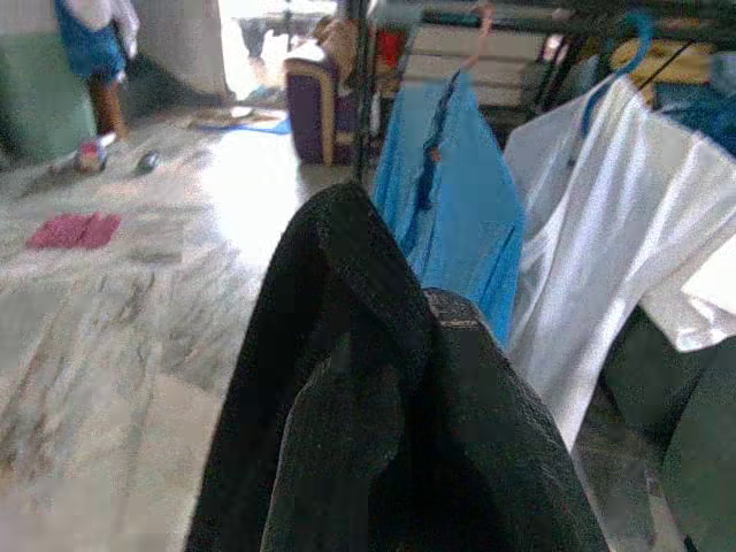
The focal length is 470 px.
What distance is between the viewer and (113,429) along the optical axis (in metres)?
0.951

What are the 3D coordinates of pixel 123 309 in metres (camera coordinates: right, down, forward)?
(-0.671, 0.096, 1.254)

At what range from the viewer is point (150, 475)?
88.1cm

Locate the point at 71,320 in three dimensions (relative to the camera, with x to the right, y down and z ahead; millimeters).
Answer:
(-781, 119, 1207)

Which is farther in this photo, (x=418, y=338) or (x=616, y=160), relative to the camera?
(x=616, y=160)

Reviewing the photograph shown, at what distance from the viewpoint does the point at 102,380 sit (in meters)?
1.053

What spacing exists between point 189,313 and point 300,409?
1294mm

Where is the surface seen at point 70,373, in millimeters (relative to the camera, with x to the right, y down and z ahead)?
(-691, 226, 1063)

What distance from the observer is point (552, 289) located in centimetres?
64.5

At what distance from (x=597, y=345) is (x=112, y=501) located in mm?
862

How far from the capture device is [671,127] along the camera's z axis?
50.7 centimetres

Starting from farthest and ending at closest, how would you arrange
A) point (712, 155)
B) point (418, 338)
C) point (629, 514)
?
point (629, 514) → point (712, 155) → point (418, 338)

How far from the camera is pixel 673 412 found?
2.932 feet

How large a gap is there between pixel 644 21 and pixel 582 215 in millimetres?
217

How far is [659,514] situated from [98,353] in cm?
125.7

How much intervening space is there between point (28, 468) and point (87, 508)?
0.521ft

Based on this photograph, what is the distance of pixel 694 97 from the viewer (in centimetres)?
92.1

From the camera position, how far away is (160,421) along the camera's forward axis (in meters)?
0.976

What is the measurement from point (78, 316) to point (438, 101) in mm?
1119

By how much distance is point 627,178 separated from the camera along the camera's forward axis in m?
0.548

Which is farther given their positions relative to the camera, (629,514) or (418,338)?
(629,514)

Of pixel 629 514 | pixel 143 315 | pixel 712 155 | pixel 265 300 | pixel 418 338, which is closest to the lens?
pixel 418 338
